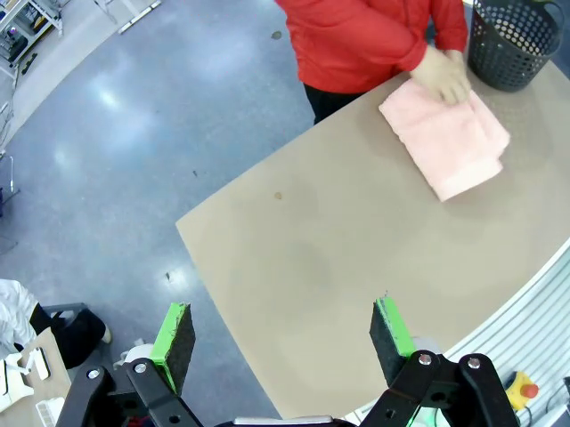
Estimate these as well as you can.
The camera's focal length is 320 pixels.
which farther the towel located at (447, 137) vs the surface at (202, 110): surface at (202, 110)
the surface at (325, 280) depth (from camera) (cm): 67.5
the surface at (481, 306) camera distance (cm): 58.2
the surface at (305, 16) camera distance (cm): 49.2
the surface at (126, 35) camera distance (cm): 248.8
the surface at (166, 205) z-depth (cm): 185.8
